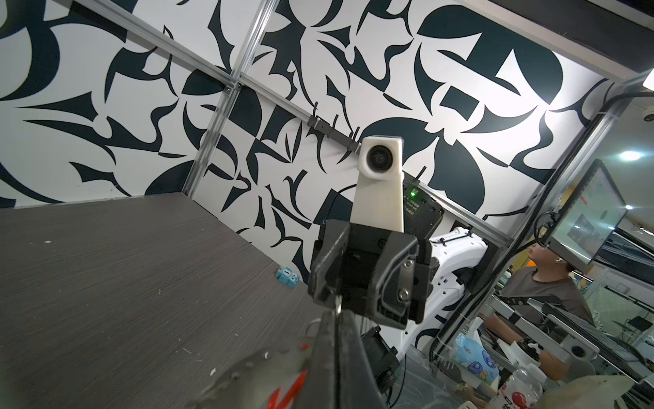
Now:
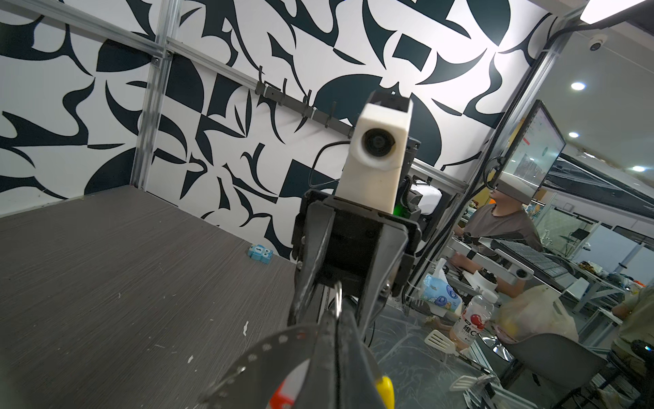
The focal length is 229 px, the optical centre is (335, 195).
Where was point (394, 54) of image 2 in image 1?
[442, 103]
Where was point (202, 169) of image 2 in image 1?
[247, 187]
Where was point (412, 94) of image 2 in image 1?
[456, 141]
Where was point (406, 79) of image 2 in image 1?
[452, 127]
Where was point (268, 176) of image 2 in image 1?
[305, 202]
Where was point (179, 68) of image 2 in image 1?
[245, 98]
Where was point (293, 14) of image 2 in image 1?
[351, 62]
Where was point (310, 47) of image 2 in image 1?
[362, 90]
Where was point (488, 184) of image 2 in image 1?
[539, 241]
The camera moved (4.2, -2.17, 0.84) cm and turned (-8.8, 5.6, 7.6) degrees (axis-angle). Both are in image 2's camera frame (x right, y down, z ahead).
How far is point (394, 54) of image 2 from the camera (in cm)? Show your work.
Same point in image 1: (442, 103)
Lens distortion: small, but non-square pixels can throw off triangulation
Depth by eye ≈ 65.9 cm
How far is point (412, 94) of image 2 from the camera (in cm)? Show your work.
Same point in image 1: (456, 141)
Lens distortion: small, but non-square pixels can throw off triangulation
Depth by eye ≈ 68.1 cm
